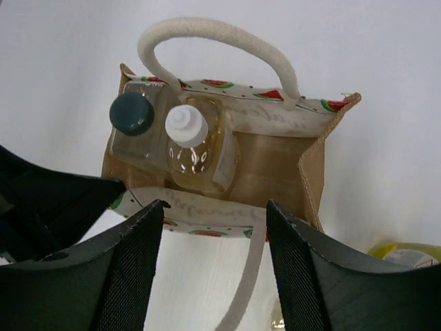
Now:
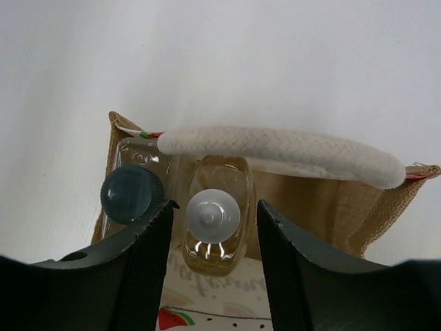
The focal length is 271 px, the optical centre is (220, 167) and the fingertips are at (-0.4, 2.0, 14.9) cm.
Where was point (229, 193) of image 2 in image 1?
[200, 111]
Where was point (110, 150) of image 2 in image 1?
[119, 90]
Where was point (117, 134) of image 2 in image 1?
[125, 79]
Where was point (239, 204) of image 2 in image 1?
[208, 122]
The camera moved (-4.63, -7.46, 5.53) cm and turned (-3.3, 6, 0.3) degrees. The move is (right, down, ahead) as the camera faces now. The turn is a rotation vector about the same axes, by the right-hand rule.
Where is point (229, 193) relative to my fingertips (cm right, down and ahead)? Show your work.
Same point in image 1: (200, 111)
Lens distortion: small
Without the rotation = (200, 111) rotated by (3.3, -6, -0.3) degrees = (170, 94)
Disparity in y = 94 - 193 = -99 px
Pixels from centre = 94 - 167 = -73 px
Depth = (focal length × move down - pixels from centre × move ahead) / disparity = (271 × (-7.46) - (-73) × 5.53) / (-99) = (-2021.66 - (-403.69)) / (-99) = -1617.97 / (-99) = 16.3 cm
Right of the camera = (x - centre x) × depth / focal length = (229 - 220) × 16.3 / 271 = 0.5 cm
Down from the camera = (y - centre y) × depth / focal length = (193 - 167) × 16.3 / 271 = 1.6 cm
From the fingertips = (right, down, depth) - fingertips = (0.5, 1.6, 16.3) - (-0.4, 2.0, 14.9) = (0.9, -0.4, 1.4) cm
Would the fingertips close on that exact spot? maybe
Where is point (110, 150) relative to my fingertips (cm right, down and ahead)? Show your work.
Same point in image 1: (119, 90)
Lens distortion: small
Without the rotation = (119, 90) rotated by (3.3, -6, -0.3) degrees = (82, 69)
Disparity in y = 69 - 150 = -81 px
Pixels from centre = 69 - 167 = -98 px
Depth = (focal length × move down - pixels from centre × move ahead) / disparity = (271 × (-7.46) - (-98) × 5.53) / (-81) = (-2021.66 - (-541.94)) / (-81) = -1479.72 / (-81) = 18.3 cm
Right of the camera = (x - centre x) × depth / focal length = (110 - 220) × 18.3 / 271 = -7.4 cm
Down from the camera = (y - centre y) × depth / focal length = (150 - 167) × 18.3 / 271 = -1.1 cm
From the fingertips = (right, down, depth) - fingertips = (-7.4, -1.1, 18.3) - (-0.4, 2.0, 14.9) = (-7.0, -3.1, 3.4) cm
Would the fingertips close on that exact spot? no
